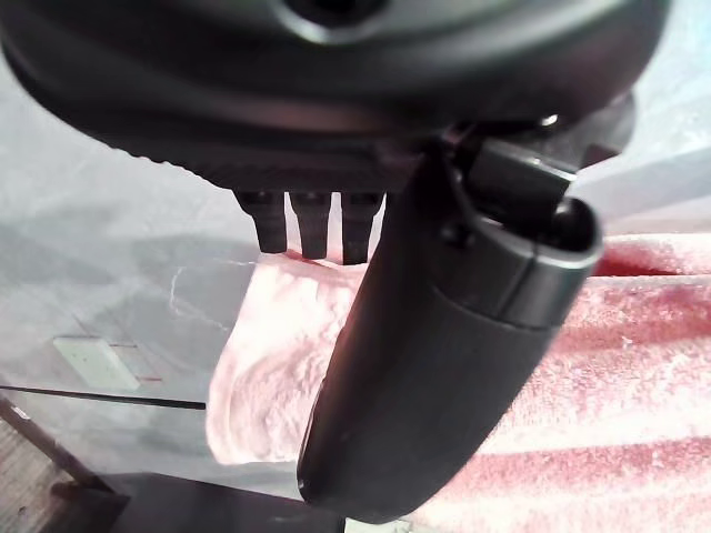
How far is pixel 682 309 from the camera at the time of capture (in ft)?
0.445

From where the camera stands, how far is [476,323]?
2.38 inches

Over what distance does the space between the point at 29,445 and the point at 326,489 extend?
0.853m

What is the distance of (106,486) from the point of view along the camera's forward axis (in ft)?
2.336

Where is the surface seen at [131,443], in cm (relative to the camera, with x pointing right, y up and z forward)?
(-36.3, -26.5, 53.6)

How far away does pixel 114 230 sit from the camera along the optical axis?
0.915ft

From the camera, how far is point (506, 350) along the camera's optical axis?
0.063m

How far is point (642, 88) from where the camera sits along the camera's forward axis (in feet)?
0.445

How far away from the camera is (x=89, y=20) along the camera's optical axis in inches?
1.62

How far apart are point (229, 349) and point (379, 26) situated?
16.5cm

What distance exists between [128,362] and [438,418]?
43.7 cm

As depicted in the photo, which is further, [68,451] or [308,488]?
[68,451]

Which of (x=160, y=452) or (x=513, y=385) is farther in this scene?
(x=160, y=452)

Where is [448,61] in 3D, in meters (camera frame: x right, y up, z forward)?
(0.011, 0.028, 0.043)

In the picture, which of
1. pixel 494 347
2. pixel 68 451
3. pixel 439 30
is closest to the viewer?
pixel 439 30

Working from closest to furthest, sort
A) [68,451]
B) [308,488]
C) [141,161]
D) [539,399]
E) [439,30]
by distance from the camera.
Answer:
[439,30] → [308,488] → [539,399] → [141,161] → [68,451]

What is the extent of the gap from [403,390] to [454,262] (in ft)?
0.095

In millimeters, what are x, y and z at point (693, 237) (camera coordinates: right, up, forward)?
(152, 19, 151)

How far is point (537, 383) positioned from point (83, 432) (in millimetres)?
736

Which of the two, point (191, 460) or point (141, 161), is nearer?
point (141, 161)

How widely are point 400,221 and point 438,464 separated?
0.194 ft

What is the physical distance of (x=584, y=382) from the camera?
0.137 m

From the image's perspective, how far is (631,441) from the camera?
0.143 meters
